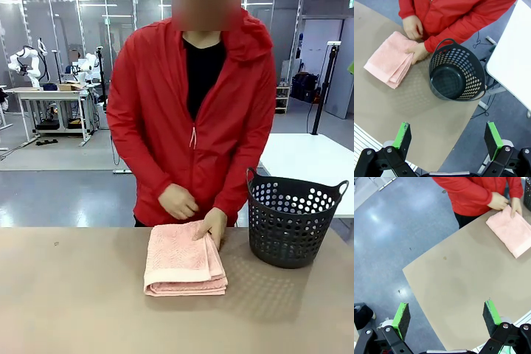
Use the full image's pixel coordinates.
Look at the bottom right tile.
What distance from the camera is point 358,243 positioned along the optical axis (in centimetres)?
226.8

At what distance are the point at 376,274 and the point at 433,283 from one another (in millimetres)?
1585

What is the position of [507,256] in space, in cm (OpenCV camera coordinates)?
(34.7, -5.0, 65.9)

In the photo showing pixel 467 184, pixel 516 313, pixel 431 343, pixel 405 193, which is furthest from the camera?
pixel 405 193

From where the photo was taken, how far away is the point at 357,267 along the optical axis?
6.945ft

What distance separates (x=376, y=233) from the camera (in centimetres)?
218.8

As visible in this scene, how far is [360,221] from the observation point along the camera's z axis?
2468 mm

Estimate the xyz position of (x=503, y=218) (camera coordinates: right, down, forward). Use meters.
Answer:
(0.334, -0.265, 0.658)

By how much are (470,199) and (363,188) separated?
3.934 m

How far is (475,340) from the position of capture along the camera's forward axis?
0.588m

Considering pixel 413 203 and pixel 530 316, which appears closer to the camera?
pixel 530 316

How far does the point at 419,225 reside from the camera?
195.4cm

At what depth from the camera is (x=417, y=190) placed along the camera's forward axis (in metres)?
2.211

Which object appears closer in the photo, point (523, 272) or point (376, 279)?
point (523, 272)

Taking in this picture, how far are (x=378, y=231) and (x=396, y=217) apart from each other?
16.57 inches

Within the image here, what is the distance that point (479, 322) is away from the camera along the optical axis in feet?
2.004

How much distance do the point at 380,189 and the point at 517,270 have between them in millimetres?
3299

